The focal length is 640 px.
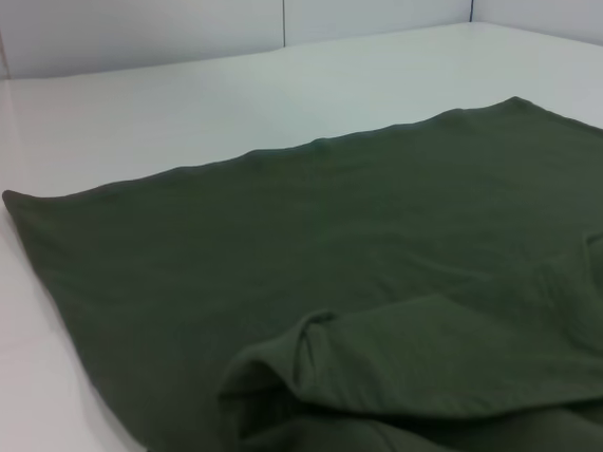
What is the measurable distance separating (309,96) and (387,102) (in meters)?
0.092

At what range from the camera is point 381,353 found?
31.1cm

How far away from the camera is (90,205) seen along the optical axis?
1.584ft

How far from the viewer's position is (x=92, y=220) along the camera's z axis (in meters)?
0.460

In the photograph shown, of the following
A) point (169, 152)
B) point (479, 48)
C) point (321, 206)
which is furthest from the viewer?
point (479, 48)

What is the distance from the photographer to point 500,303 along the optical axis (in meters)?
0.359

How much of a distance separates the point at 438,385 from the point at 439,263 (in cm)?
12.0

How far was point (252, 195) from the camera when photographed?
495 millimetres

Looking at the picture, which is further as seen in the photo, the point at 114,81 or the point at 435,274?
the point at 114,81

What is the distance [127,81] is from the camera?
0.827 m

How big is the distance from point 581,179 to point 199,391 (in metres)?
0.367

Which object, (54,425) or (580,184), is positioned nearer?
(54,425)

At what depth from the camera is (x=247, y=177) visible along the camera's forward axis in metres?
0.528

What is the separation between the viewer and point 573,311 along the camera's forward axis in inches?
13.87

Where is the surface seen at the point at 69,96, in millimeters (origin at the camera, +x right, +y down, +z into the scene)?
(-275, -153, 767)

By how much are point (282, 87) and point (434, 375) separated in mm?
552

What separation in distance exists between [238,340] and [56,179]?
0.924 feet

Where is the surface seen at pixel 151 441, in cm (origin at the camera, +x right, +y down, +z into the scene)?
(-6.3, 9.1, 27.0)

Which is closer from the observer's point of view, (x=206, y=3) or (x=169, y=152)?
(x=169, y=152)

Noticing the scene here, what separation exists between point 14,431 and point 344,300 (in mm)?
177

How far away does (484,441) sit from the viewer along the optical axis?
26.8 cm

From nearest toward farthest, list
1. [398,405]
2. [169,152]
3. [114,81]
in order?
[398,405] → [169,152] → [114,81]

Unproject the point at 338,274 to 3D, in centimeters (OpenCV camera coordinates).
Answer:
(2.2, 2.9, 39.0)
